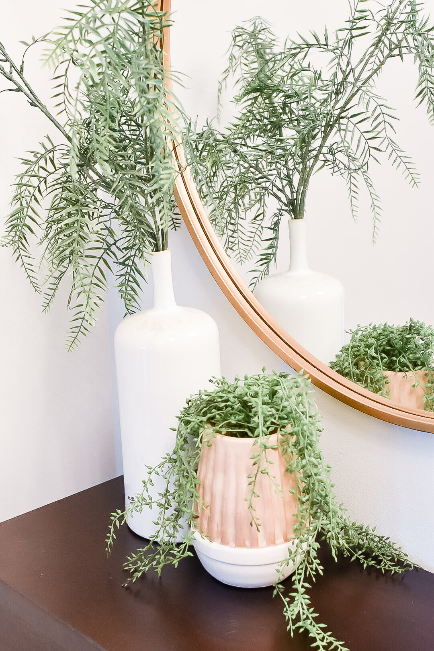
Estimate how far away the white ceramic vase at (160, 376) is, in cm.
73.0
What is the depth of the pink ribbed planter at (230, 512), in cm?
60.9
